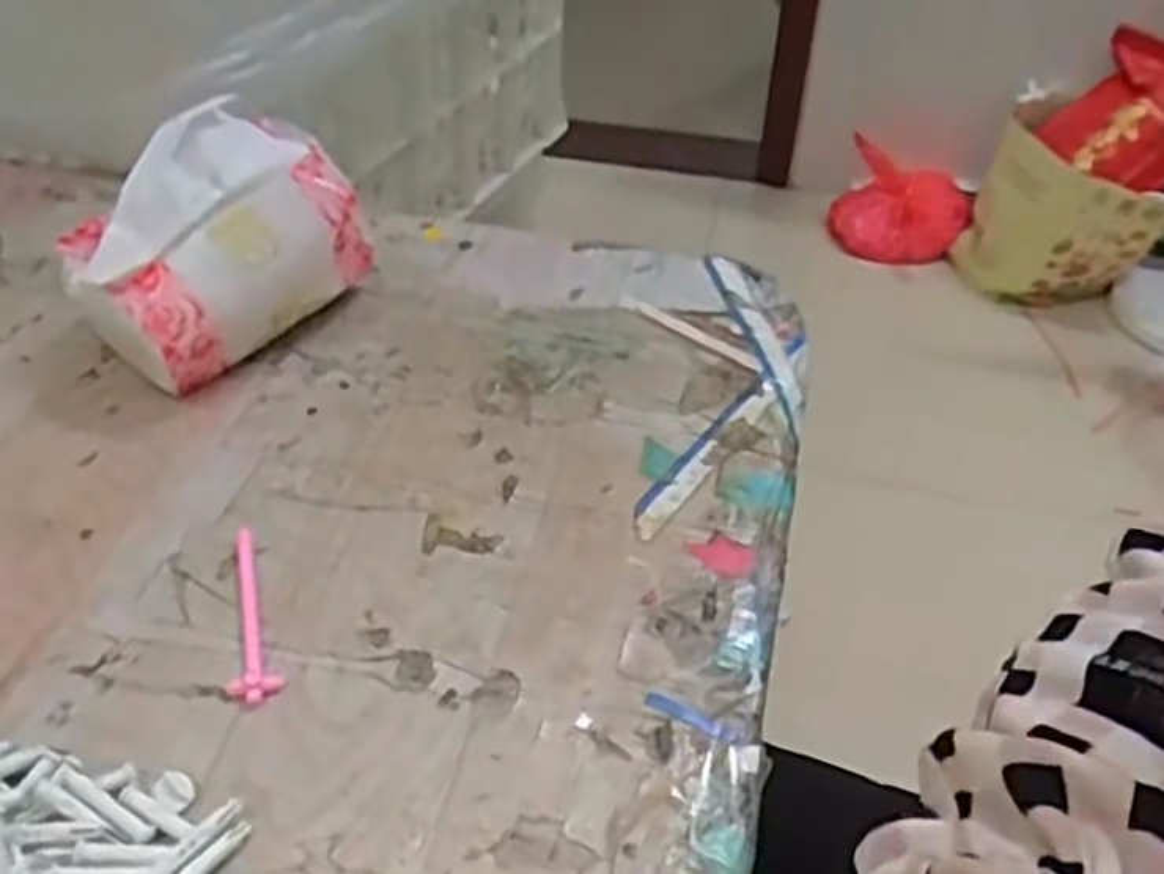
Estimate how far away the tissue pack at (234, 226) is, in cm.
53.5
